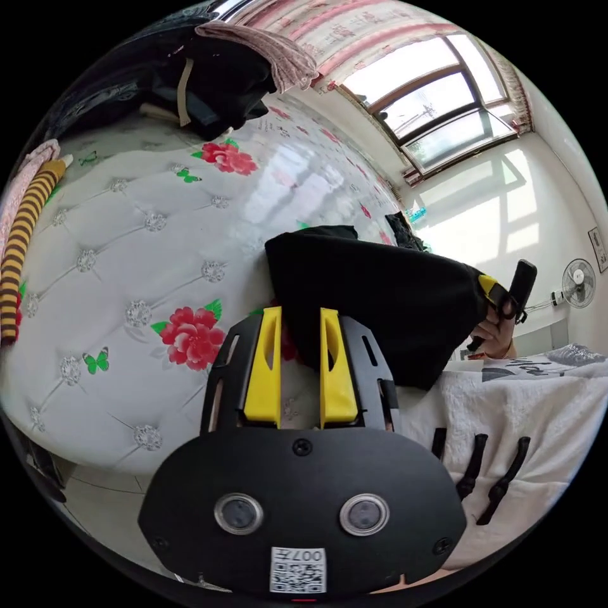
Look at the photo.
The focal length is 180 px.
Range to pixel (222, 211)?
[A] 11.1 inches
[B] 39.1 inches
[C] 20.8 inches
[A] 11.1 inches
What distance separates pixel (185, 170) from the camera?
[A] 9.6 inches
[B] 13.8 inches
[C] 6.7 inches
[A] 9.6 inches
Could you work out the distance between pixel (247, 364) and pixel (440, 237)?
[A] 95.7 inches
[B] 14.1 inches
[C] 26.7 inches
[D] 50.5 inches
[A] 95.7 inches
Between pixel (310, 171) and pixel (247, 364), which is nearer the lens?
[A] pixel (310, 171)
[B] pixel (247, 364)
[B] pixel (247, 364)
